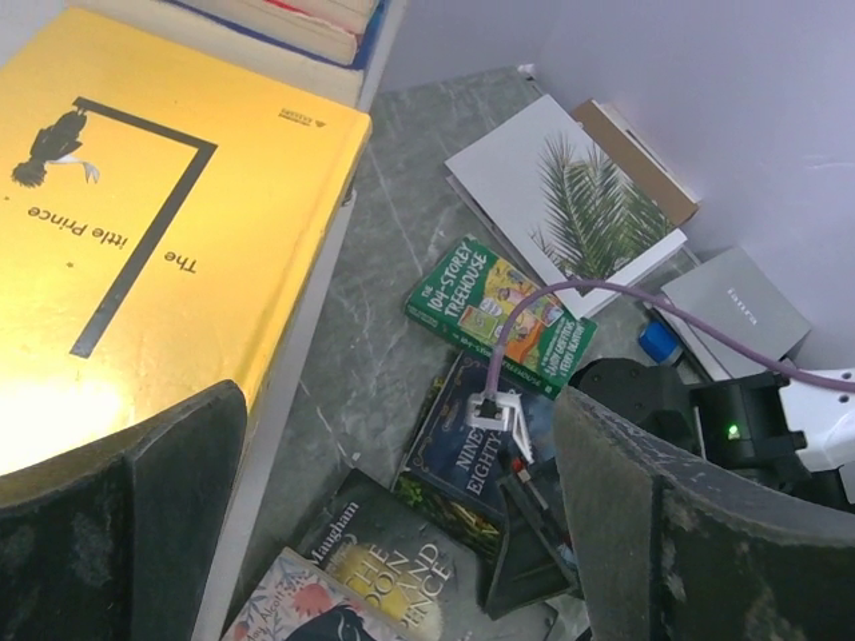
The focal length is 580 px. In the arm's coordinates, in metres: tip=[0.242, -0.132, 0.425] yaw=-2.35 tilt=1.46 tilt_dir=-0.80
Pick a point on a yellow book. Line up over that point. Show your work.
Yellow book: pixel (94, 230)
Going straight down, the gripper lands at: (288, 589)
Offset right in the picture ≈ -0.104 m
Offset up in the picture ≈ 0.076 m
Picture right, in the arm's axes = (cos(yaw), sin(yaw)) = (cos(-2.35), sin(-2.35)) = (-0.703, -0.711)
Picture up, in the arm's axes = (-sin(yaw), cos(yaw)) = (0.711, -0.703)
Move = offset right · picture right + offset up · picture up = -0.104 · (-0.703, -0.711) + 0.076 · (0.711, -0.703) = (0.127, 0.021) m
New position = tip + move = (0.242, -0.132) + (0.127, 0.021) = (0.369, -0.111) m
Distance to move = √(0.127² + 0.021²) = 0.129 m
Lined up already (within 0.02 m)? 0.129 ≥ 0.02, so no
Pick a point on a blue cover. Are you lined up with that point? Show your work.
Blue cover: pixel (361, 60)
Going straight down, the gripper lands at: (288, 589)
Offset right in the picture ≈ -0.016 m (as if seen from straight overhead; perspective puts the point's pixel right of the landing spot)
Offset up in the picture ≈ 0.199 m
Picture right, in the arm's axes = (cos(yaw), sin(yaw)) = (cos(-2.35), sin(-2.35)) = (-0.703, -0.711)
Picture up, in the arm's axes = (-sin(yaw), cos(yaw)) = (0.711, -0.703)
Move = offset right · picture right + offset up · picture up = -0.016 · (-0.703, -0.711) + 0.199 · (0.711, -0.703) = (0.153, -0.129) m
New position = tip + move = (0.242, -0.132) + (0.153, -0.129) = (0.395, -0.261) m
Distance to move = √(0.153² + (-0.129)²) = 0.200 m
Lined up (within 0.02 m)? 0.200 ≥ 0.02, so no
